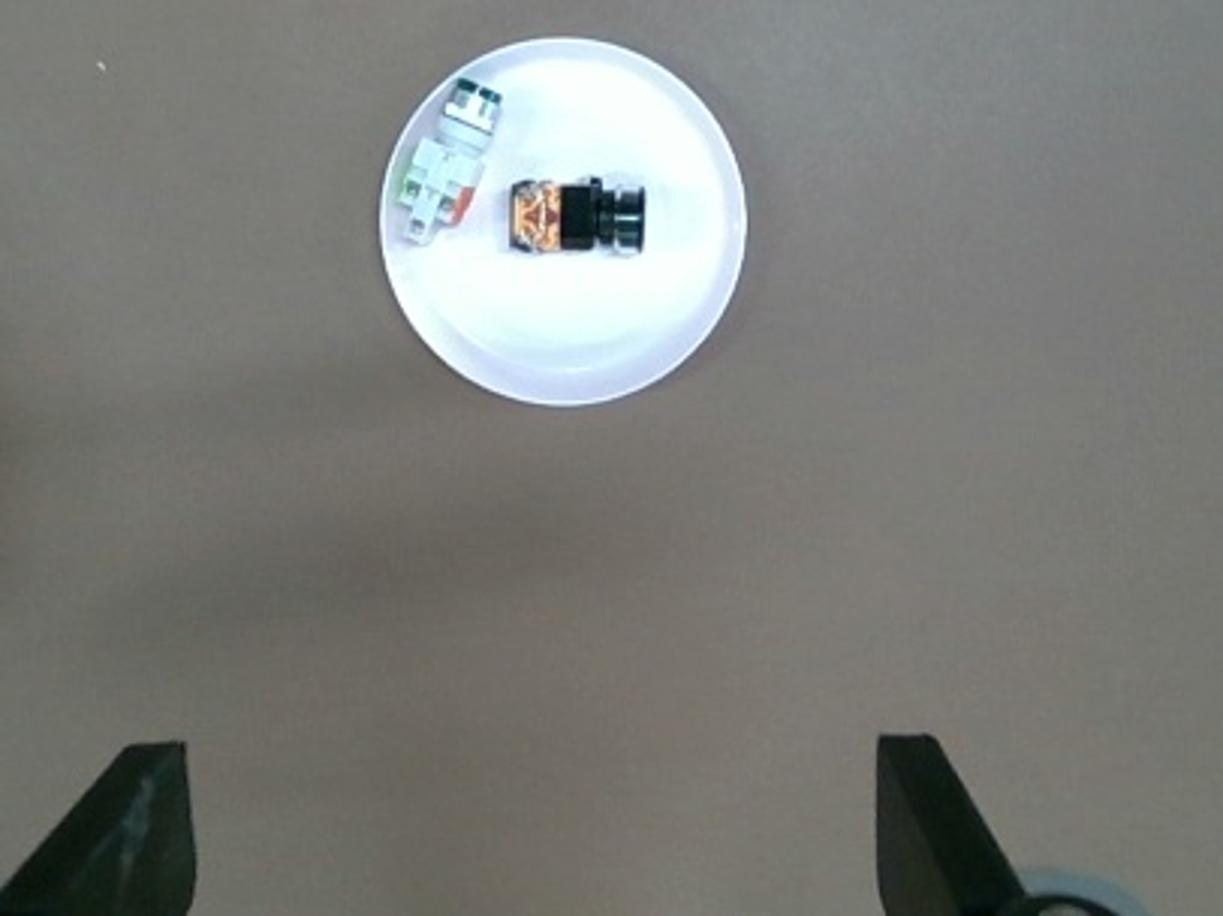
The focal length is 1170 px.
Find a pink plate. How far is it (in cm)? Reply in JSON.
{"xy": [576, 341], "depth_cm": 61.0}
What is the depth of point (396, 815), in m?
0.645
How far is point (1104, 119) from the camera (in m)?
0.591
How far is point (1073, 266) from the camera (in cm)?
60.1
